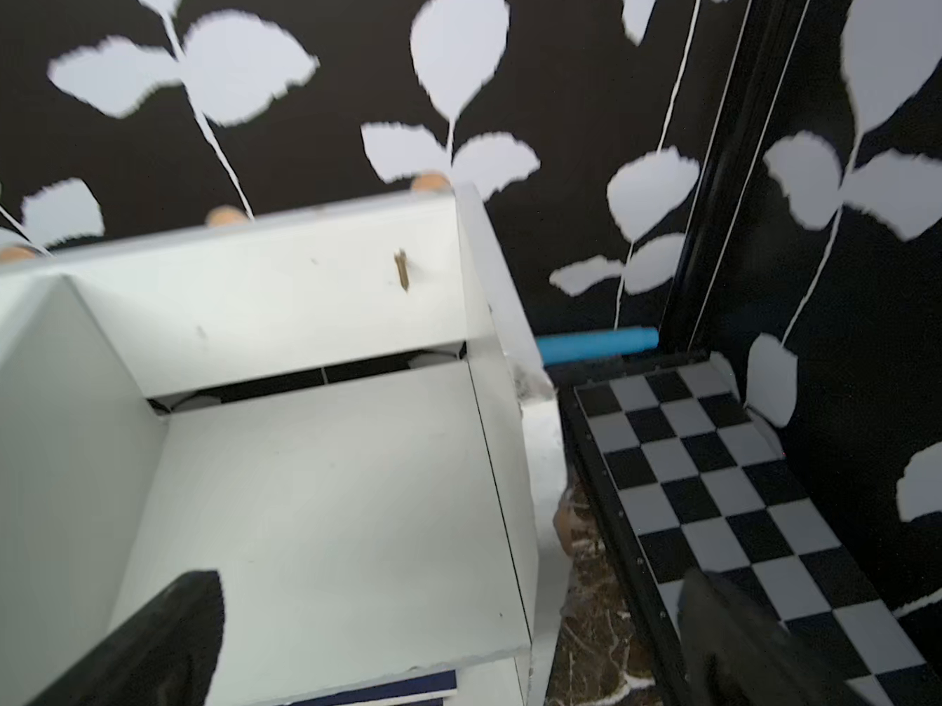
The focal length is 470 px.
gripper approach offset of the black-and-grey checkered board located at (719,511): 24.6 cm
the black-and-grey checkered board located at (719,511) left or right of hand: Right
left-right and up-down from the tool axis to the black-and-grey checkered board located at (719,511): Right: 23.9 cm, down: 24.2 cm
